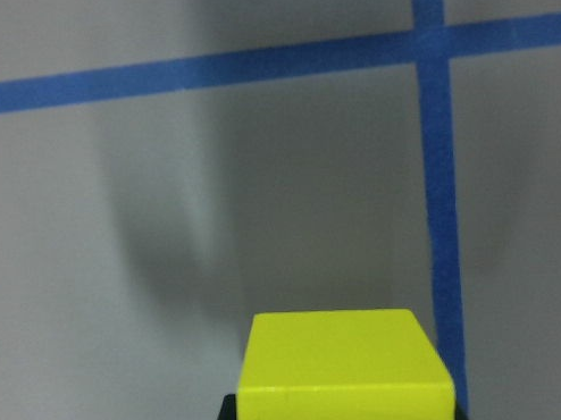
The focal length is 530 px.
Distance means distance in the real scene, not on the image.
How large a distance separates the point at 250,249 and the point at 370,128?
0.188 feet

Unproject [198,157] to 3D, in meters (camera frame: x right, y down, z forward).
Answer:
(-0.028, -0.018, 0.179)

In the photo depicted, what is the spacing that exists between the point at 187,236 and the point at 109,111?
0.160 feet

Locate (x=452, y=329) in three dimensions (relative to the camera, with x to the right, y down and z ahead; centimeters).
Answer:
(6.0, 4.2, 18.1)

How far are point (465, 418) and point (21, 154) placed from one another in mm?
162

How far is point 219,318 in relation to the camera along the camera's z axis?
0.612 feet

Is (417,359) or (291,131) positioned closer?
(417,359)

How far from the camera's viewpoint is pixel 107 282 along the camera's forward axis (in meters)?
0.187

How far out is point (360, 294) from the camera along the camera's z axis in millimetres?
182

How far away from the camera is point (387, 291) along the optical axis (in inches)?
7.12

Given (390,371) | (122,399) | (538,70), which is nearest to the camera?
(390,371)

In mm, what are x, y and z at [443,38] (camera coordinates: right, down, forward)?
(52, -55, 169)

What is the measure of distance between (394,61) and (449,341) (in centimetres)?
9.7

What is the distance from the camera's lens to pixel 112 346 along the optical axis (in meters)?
0.190

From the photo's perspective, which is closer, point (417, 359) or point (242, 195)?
point (417, 359)

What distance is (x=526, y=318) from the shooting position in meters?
0.179

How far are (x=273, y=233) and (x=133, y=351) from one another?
67 mm

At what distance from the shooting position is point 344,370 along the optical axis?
0.133 metres

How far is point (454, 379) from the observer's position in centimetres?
18.4

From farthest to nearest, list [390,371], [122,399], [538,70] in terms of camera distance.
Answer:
[122,399] → [538,70] → [390,371]

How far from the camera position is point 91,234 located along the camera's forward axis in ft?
0.607

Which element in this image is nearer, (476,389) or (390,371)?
(390,371)

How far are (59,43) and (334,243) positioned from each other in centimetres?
11.2
